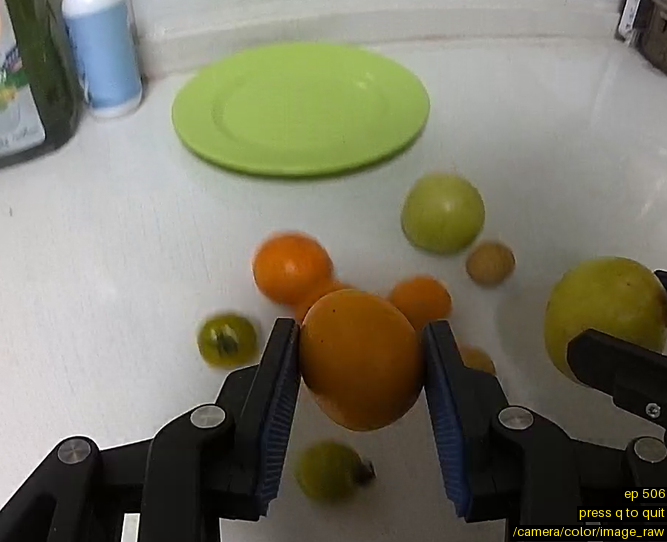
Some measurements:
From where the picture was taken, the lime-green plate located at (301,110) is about fifteen inches away.
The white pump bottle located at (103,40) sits thirteen inches from the camera.
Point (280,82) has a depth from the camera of sixteen inches.
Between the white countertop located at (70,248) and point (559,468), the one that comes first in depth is point (559,468).
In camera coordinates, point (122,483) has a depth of three inches.
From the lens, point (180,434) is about three inches away.
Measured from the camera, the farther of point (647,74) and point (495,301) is point (647,74).
